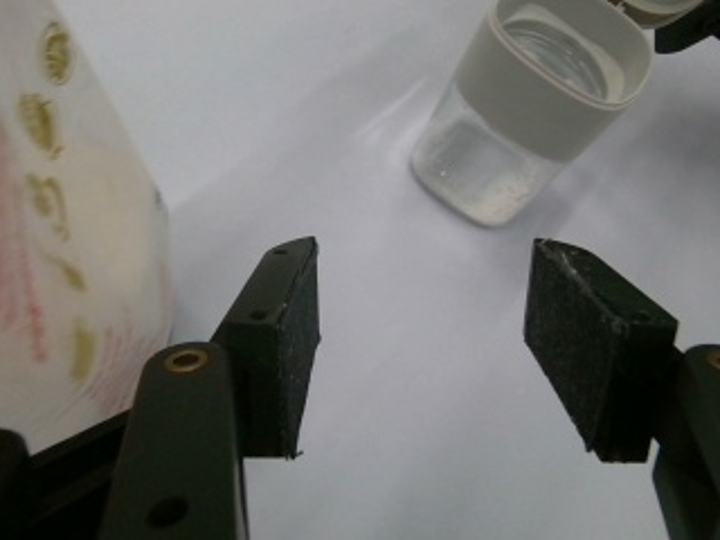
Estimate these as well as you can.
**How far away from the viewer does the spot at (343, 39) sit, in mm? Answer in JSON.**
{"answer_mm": 319}

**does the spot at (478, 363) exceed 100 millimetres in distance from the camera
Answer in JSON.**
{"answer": true}

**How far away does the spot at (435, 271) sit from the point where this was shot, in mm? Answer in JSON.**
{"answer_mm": 262}

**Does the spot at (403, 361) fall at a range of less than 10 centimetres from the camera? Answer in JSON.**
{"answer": false}

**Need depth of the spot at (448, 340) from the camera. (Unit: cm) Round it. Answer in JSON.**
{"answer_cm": 25}

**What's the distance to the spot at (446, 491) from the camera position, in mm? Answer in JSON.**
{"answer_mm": 215}

